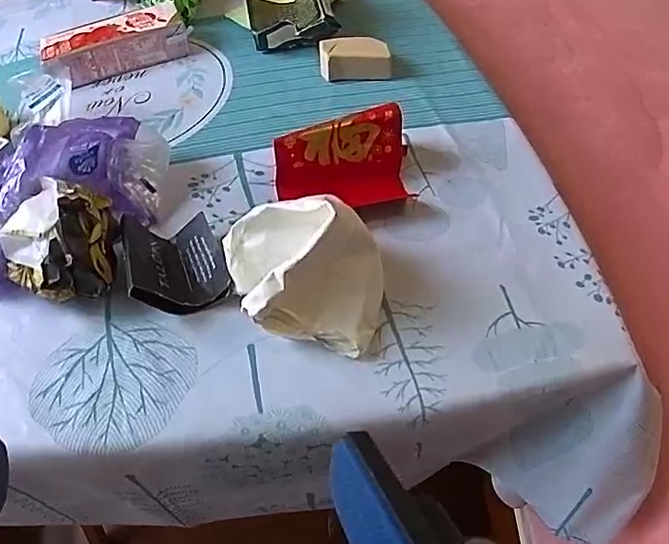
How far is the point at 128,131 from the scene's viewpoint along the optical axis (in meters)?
0.361

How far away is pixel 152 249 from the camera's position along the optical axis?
1.071ft

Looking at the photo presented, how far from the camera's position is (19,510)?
1.095ft

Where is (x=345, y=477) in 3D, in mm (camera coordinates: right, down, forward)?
(4, 43, 115)

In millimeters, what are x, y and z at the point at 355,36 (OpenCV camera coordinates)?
(29, -220, 508)

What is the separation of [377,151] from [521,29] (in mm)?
572

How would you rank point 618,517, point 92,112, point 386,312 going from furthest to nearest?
point 92,112
point 618,517
point 386,312

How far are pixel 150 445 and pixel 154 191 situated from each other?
0.172 meters

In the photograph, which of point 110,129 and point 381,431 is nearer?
point 381,431

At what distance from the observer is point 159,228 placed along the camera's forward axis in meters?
0.361

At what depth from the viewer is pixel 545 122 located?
25.43 inches

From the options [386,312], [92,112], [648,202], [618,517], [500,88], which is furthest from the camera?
[500,88]

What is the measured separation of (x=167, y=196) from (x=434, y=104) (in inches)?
8.90

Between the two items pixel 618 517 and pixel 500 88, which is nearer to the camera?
pixel 618 517

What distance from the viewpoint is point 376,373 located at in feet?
0.993

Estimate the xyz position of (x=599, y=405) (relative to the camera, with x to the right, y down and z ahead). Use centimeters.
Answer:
(17.3, 7.9, 32.5)

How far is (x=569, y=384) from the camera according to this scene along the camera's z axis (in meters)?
0.308

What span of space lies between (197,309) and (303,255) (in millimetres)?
84

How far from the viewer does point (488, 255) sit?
353mm

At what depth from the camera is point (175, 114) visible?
1.427ft

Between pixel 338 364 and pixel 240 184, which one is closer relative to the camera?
pixel 338 364

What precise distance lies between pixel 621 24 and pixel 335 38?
676 mm

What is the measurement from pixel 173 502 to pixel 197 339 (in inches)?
4.64
